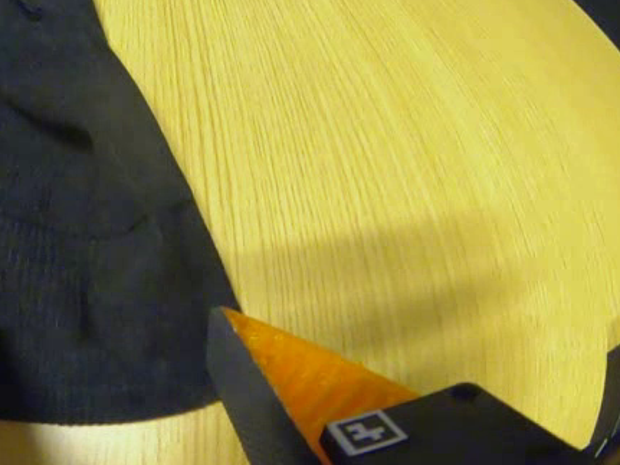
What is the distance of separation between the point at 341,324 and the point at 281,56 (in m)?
0.156

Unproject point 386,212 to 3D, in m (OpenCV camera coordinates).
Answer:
(0.033, -0.008, 0.198)

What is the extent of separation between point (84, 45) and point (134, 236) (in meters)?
0.120

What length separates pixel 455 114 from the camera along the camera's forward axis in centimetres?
24.6

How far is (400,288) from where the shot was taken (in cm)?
18.2

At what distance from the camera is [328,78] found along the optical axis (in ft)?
0.773

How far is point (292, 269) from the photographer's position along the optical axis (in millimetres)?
174

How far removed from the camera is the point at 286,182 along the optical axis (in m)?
0.193

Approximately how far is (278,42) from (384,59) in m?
0.063

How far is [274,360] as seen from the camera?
0.407 ft

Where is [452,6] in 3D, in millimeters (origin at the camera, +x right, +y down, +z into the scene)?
(130, -177, 320)

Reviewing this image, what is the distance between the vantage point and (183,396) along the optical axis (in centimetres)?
13.9

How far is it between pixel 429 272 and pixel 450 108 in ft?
0.361

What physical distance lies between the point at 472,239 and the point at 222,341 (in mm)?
122

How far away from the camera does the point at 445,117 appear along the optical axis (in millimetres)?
241

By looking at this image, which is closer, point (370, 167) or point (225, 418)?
point (225, 418)

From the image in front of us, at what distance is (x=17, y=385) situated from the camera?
12.1 cm

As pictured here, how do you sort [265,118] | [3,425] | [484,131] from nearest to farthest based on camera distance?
[3,425]
[265,118]
[484,131]

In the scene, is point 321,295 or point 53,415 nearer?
point 53,415

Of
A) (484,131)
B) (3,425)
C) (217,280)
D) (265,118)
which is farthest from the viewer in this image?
(484,131)

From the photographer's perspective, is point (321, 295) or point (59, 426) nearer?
point (59, 426)

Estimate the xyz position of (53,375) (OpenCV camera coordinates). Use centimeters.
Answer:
(-7.3, 5.3, 12.7)

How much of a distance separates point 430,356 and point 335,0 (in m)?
0.245
